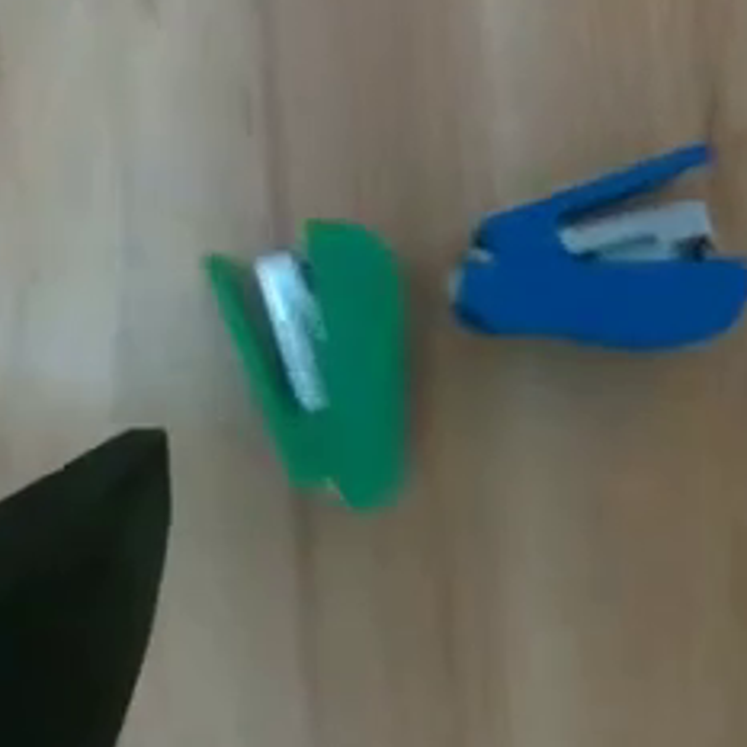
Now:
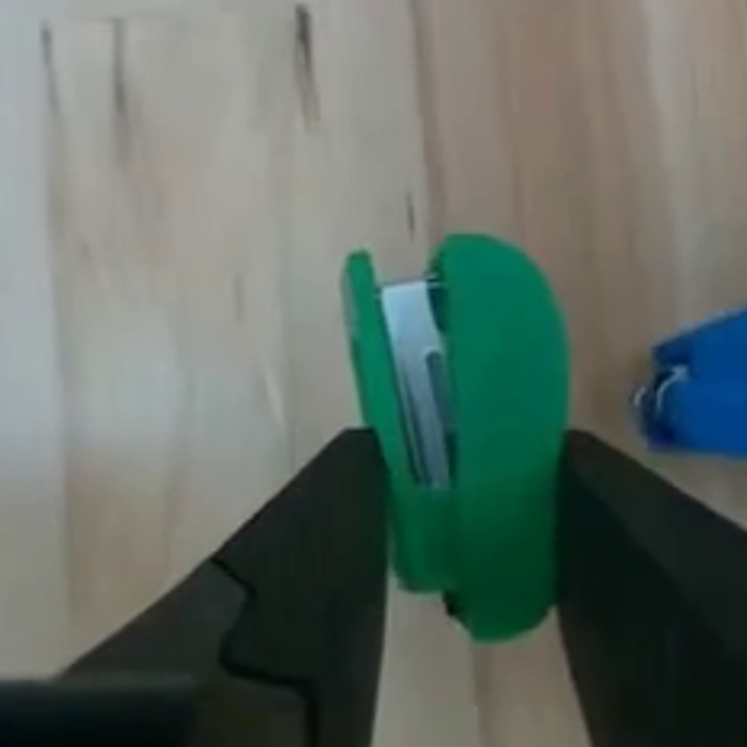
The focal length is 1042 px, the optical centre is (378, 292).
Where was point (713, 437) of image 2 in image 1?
[513, 318]
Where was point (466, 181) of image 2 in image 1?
[299, 72]
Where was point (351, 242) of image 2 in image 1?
[187, 131]
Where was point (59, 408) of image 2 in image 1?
out of view
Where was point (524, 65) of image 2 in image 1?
out of view
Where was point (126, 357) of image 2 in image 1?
out of view
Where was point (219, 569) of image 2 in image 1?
on the gripper
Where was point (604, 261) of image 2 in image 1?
[428, 153]
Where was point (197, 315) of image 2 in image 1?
[40, 198]
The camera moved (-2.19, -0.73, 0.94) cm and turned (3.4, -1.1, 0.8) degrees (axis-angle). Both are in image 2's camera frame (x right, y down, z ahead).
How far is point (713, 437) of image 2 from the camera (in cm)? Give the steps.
Same point in image 1: (513, 318)
Lens distortion: small
Without the rotation = (513, 318) rotated by (-3.4, 1.1, -0.8) degrees = (535, 378)
Shift in x = 535 - 713 = -178 px
Pixels from centre = 535 - 378 = 157 px
Depth = (focal length * move right - pixels from centre * move ahead) / shift = (1042 * (-2.19) - 157 * 0.94) / (-178) = (-2281.98 - 147.58) / (-178) = -2429.56 / (-178) = 13.6 cm
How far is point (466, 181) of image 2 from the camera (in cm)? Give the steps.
Same point in image 1: (299, 72)
Lens distortion: small
Without the rotation = (299, 72) rotated by (-3.4, 1.1, -0.8) degrees = (317, 137)
Shift in x = 317 - 466 = -149 px
Pixels from centre = 317 - 378 = -61 px
Depth = (focal length * move right - pixels from centre * move ahead) / shift = (1042 * (-2.19) - (-61) * 0.94) / (-149) = (-2281.98 - (-57.34)) / (-149) = -2224.64 / (-149) = 14.9 cm
